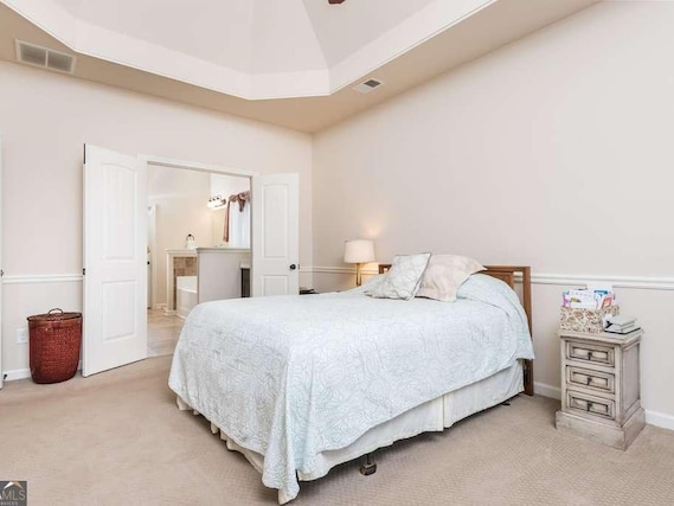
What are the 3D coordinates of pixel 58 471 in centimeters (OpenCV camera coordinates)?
(-130, 102, 180)

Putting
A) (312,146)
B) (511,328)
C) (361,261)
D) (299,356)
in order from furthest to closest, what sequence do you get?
(312,146)
(361,261)
(511,328)
(299,356)

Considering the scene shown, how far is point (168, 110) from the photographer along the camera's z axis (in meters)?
4.14

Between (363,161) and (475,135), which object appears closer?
(475,135)

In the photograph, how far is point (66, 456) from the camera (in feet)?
6.33

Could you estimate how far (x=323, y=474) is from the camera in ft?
5.28

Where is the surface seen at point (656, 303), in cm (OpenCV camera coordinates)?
(193, 31, 239)

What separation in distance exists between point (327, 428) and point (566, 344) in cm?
159

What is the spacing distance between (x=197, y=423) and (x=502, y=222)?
265 cm

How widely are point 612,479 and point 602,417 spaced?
454 mm

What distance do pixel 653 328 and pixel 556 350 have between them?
23.9 inches

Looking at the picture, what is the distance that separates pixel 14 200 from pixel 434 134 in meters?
3.76

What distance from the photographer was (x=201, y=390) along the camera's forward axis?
7.26 feet

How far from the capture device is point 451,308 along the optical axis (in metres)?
2.37

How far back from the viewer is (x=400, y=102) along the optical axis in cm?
403

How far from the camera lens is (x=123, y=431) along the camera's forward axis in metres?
2.22

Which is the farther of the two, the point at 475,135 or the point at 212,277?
the point at 212,277

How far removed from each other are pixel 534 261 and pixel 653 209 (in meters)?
0.78

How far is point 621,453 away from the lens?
2.03 meters

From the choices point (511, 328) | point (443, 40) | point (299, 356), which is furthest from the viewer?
point (443, 40)

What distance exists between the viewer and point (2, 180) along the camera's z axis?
3.24 metres

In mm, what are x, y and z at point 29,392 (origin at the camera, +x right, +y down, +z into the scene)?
(-2317, 1051, 2894)
